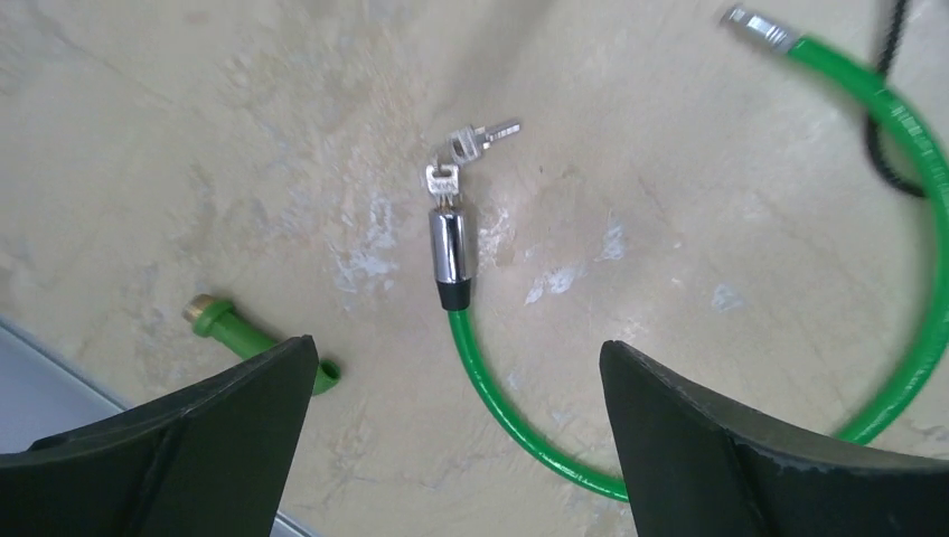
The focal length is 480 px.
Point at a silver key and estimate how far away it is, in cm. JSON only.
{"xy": [469, 140], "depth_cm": 26.2}
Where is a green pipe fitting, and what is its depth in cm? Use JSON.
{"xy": [208, 312], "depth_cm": 30.4}
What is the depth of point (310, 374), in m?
0.145
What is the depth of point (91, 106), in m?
0.297
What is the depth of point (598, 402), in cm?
30.2
